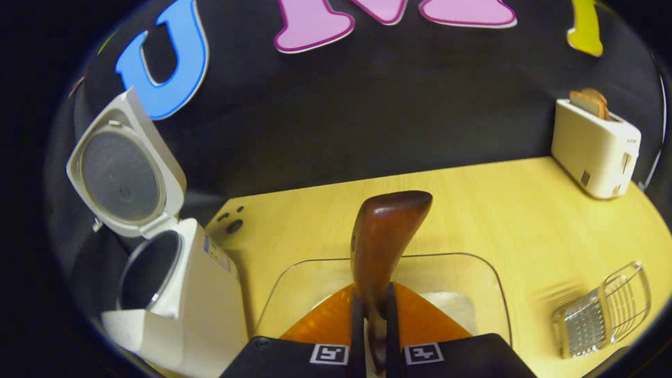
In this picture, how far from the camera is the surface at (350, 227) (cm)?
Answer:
41.5 centimetres
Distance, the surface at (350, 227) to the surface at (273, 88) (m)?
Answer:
0.320 metres
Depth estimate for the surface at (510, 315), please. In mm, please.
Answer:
159 millimetres
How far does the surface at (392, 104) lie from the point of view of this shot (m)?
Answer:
0.340 metres
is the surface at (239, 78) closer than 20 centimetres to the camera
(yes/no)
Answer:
no
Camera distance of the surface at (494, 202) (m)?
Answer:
0.323 metres
